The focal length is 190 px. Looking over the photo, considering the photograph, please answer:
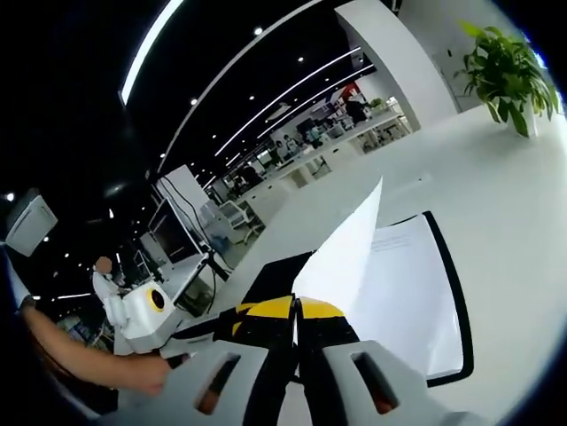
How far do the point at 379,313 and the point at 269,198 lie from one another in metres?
2.644

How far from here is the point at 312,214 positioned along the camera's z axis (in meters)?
0.709

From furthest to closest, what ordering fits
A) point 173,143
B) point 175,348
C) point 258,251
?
point 173,143 > point 258,251 > point 175,348

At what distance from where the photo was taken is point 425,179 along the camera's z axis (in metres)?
0.403

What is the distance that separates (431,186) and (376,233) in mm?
202

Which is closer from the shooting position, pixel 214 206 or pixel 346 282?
pixel 346 282

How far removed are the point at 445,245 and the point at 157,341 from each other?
400mm

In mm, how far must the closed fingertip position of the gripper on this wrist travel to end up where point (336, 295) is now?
35

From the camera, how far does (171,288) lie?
0.518 meters

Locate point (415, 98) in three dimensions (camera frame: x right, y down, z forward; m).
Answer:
(1.654, -1.574, 1.711)

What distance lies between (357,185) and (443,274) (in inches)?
20.96

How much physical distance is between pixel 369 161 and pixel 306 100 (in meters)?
5.659

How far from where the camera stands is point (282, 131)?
555.8 cm

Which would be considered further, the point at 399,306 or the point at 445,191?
the point at 445,191

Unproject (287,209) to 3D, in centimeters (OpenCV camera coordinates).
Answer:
(-1.8, -3.8, 97.8)

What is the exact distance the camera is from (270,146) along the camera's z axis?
542.3 cm

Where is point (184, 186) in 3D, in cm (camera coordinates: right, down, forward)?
(-261.9, -74.7, 404.7)

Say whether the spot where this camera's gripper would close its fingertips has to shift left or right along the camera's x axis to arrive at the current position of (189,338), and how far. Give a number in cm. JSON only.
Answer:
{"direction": "left", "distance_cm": 12.0}

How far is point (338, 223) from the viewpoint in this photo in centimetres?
52.4

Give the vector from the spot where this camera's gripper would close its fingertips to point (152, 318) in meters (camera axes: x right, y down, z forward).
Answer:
(-0.142, 0.039, 0.003)

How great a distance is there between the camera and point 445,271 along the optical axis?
18.6 cm

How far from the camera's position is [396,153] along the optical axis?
699mm

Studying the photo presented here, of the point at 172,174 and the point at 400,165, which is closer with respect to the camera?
the point at 400,165

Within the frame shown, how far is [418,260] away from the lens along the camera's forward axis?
0.777ft

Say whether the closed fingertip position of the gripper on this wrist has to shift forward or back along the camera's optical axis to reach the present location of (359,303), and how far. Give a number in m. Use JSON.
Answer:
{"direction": "forward", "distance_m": 0.121}

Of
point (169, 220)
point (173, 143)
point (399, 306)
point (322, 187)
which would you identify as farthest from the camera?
point (173, 143)

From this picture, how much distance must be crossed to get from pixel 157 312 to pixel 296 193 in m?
1.074
